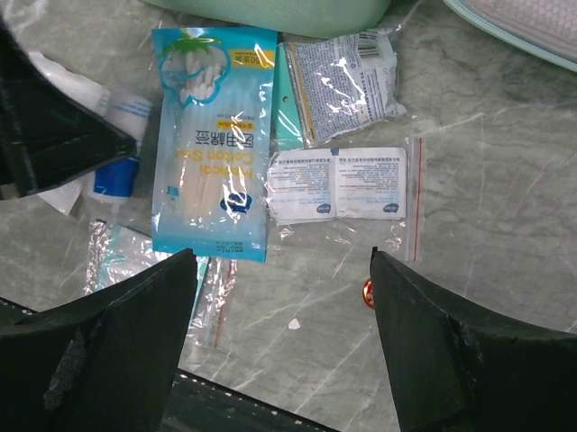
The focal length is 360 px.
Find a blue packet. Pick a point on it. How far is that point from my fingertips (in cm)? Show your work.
Where the fingertips would meet: at (282, 258), depth ≈ 14.9 cm
Blue packet: at (217, 71), depth ≈ 25.7 cm
Ahead = object depth - fingertip depth = 25.7 - 14.9 = 10.8 cm
Right of the fingertips ≈ -5.1 cm
Down from the fingertips ≈ -12.2 cm
Total distance = √(ahead² + right² + down²) = √(10.8² + (-5.1)² + (-12.2)²) = 17.1 cm
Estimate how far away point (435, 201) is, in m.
0.256
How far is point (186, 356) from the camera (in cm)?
30.0
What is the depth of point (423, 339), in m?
0.086
